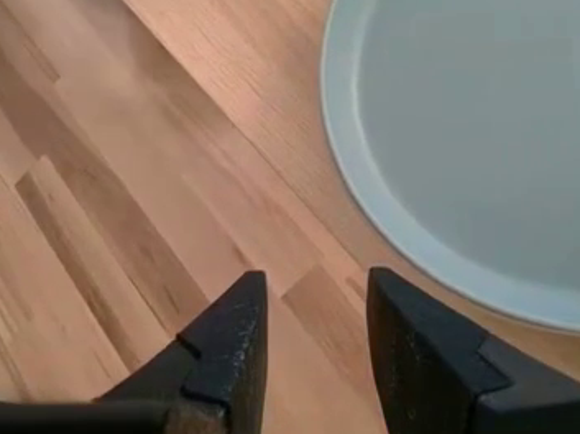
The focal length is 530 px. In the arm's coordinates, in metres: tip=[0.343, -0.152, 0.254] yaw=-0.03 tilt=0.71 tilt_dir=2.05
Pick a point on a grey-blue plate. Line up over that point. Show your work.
Grey-blue plate: pixel (570, 86)
Spot straight below the gripper: (438, 323)
Error right in the picture ≈ 0.066 m
Error up in the picture ≈ 0.079 m
Picture right, in the arm's axes = (cos(yaw), sin(yaw)) = (cos(-0.03), sin(-0.03)) = (1.000, -0.030)
Picture up, in the arm's axes = (-sin(yaw), cos(yaw)) = (0.030, 1.000)
Move = error right × picture right + error up × picture up = 0.066 × (1.000, -0.030) + 0.079 × (0.030, 1.000) = (0.068, 0.077) m
New position = tip + move = (0.343, -0.152) + (0.068, 0.077) = (0.411, -0.075) m
Distance to move = √(0.068² + 0.077²) = 0.103 m
Lined up already (within 0.02 m)? 0.103 ≥ 0.02, so no
